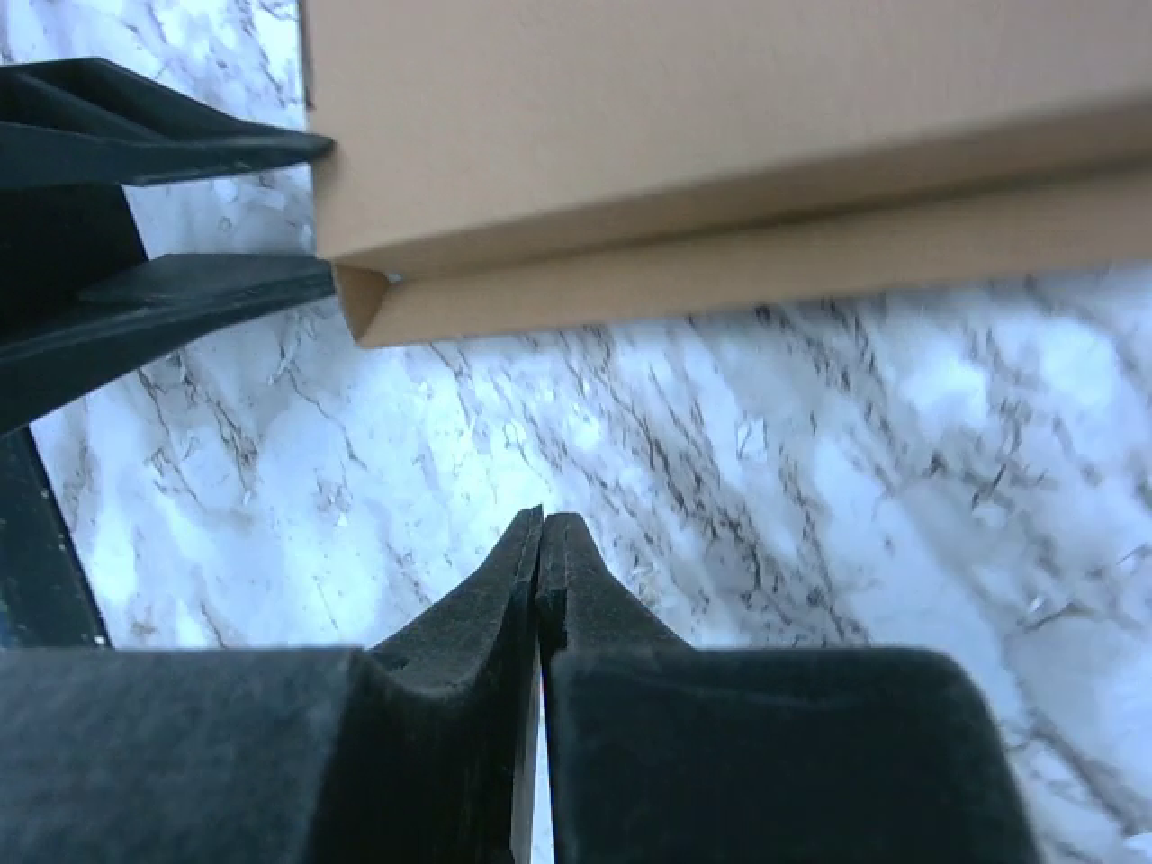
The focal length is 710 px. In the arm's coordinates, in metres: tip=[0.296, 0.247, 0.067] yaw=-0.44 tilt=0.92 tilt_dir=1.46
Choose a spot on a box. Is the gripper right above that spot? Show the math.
Box: pixel (533, 144)
Going straight down, the gripper lands at: (623, 496)
Error right in the picture ≈ -0.008 m
Error up in the picture ≈ 0.083 m
Picture right, in the arm's axes = (cos(yaw), sin(yaw)) = (cos(-0.44), sin(-0.44)) = (0.905, -0.426)
Picture up, in the arm's axes = (-sin(yaw), cos(yaw)) = (0.426, 0.905)
Move = error right × picture right + error up × picture up = -0.008 × (0.905, -0.426) + 0.083 × (0.426, 0.905) = (0.028, 0.079) m
Target = tip + move = (0.296, 0.247) + (0.028, 0.079) = (0.324, 0.326) m
Length of the move = √(0.028² + 0.079²) = 0.084 m
Lined up (within 0.02 m)? 0.084 ≥ 0.02, so no
